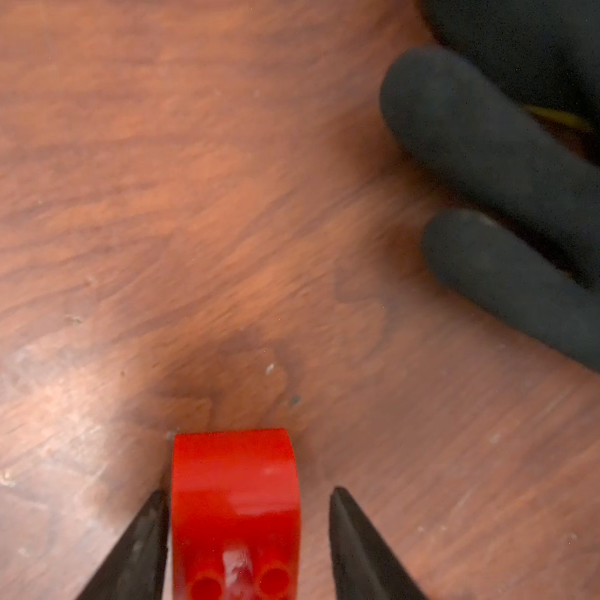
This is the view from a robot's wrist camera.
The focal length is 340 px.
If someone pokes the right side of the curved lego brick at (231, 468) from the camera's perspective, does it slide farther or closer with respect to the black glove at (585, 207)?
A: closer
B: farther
B
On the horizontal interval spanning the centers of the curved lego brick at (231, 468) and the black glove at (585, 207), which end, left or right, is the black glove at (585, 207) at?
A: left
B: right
B
